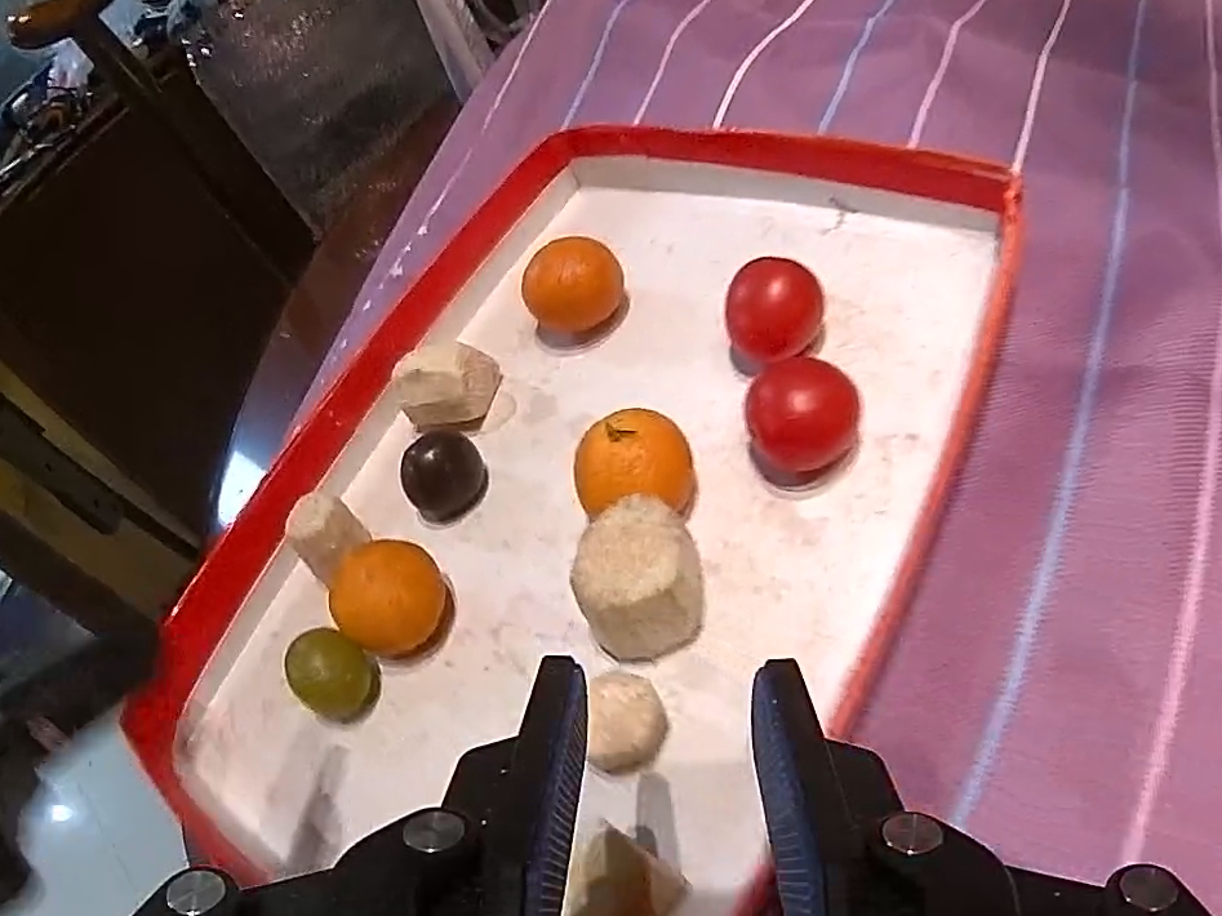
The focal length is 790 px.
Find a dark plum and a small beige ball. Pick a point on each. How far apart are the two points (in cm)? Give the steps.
Dark plum: pixel (441, 472), depth ≈ 24.1 cm
Small beige ball: pixel (625, 721), depth ≈ 18.2 cm
Gap in the image plane ≈ 8.4 cm
Depth gap = 24.1 - 18.2 = 5.9 cm
Straight-line distance = √(gap in the image plane² + depth gap²) = √(8.4² + 5.9²) = 10.3 cm
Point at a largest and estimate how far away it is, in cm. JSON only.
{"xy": [638, 579], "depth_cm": 18.7}
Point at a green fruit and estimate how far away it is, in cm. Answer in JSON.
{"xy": [332, 672], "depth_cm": 21.0}
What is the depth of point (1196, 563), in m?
0.172
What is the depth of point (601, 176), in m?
0.332
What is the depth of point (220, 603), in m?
0.243
